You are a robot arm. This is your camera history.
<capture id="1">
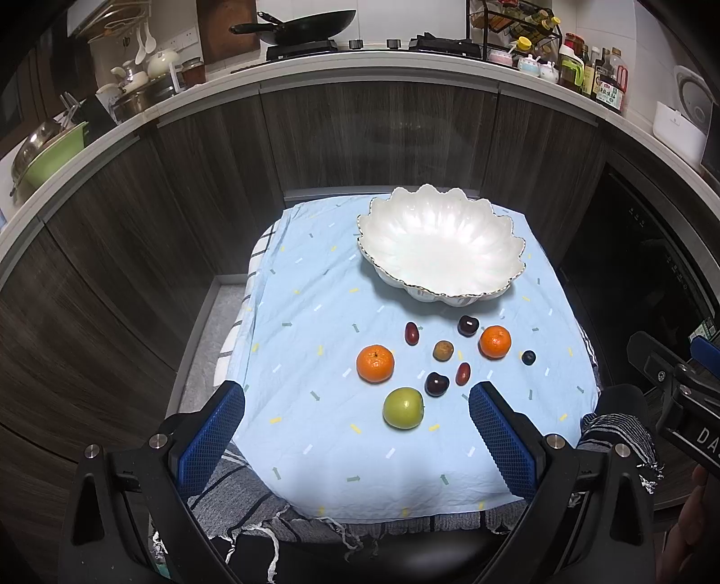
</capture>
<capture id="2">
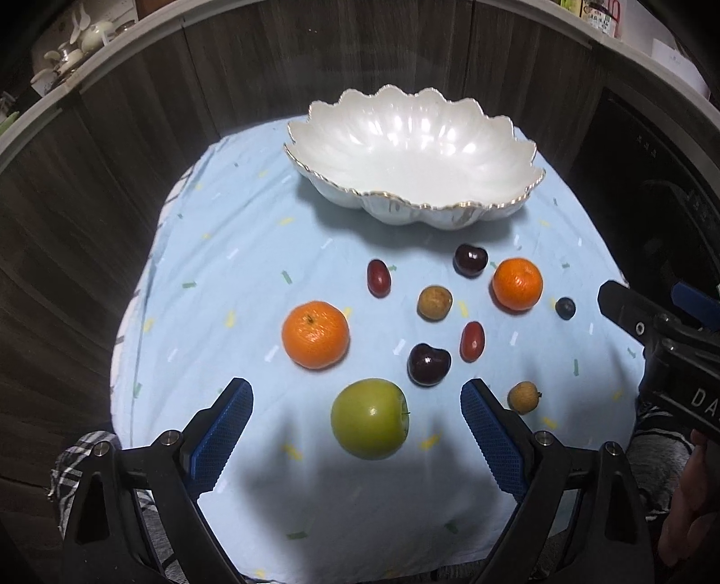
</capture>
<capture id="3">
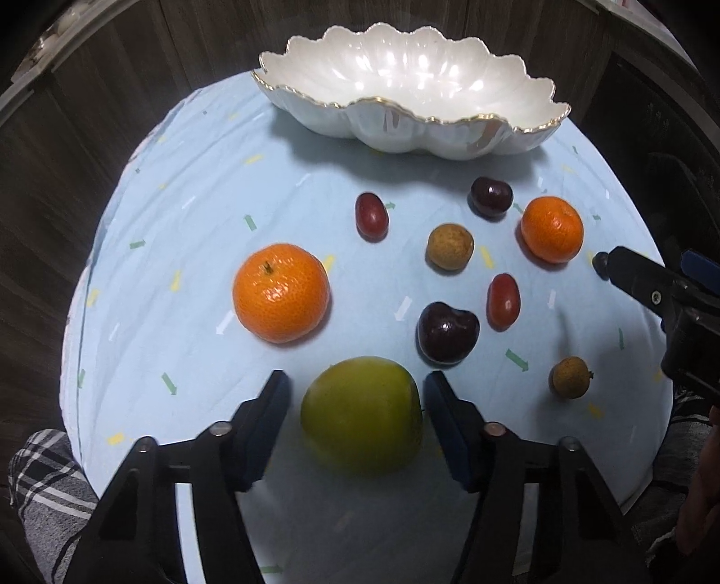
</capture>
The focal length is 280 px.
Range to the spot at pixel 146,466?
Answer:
5.2 centimeters
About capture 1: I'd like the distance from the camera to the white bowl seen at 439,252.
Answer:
47.9 centimeters
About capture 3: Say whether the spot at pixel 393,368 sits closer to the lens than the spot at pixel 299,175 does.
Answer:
yes
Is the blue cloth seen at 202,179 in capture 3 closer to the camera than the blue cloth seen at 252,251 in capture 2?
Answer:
yes
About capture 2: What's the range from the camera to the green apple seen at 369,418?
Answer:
14.1 centimeters
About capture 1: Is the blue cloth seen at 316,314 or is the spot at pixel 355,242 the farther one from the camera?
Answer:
the spot at pixel 355,242
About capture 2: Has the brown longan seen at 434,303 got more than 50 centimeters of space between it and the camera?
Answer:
no
